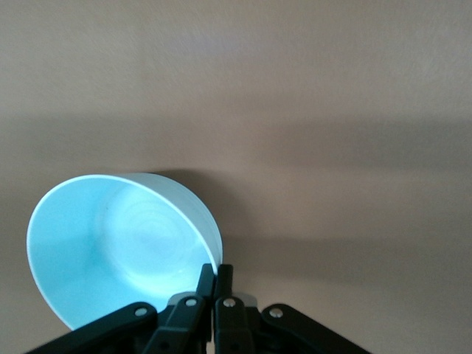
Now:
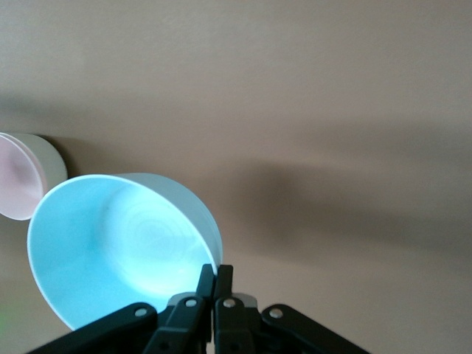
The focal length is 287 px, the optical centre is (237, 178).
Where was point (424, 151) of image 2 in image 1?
[122, 157]
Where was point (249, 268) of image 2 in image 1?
out of view
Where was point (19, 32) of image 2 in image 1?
out of view
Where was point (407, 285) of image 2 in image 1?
hidden
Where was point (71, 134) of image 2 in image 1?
out of view
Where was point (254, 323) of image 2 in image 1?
on the gripper
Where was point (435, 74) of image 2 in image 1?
[97, 45]
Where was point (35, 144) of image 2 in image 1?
out of view
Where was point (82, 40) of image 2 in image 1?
out of view
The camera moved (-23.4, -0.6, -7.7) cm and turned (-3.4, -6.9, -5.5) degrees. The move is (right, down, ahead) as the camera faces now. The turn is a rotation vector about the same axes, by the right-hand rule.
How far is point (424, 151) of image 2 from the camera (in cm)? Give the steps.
Match in image 1: (122, 157)
Lens distortion: small
Without the rotation = (122, 157) rotated by (3.4, 6.9, 5.5) degrees = (163, 132)
Parallax in x = 163 - 424 = -261 px
Pixels from centre = 163 - 237 = -74 px
Depth = (focal length * move right - pixels from centre * move ahead) / parallax = (287 * (-23.4) - (-74) * (-7.7)) / (-261) = (-6715.8 - 569.8) / (-261) = -7285.6 / (-261) = 27.9 cm
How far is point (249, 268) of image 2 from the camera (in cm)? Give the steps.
Match in image 1: out of view, so can't triangulate
Depth: about 37.5 cm
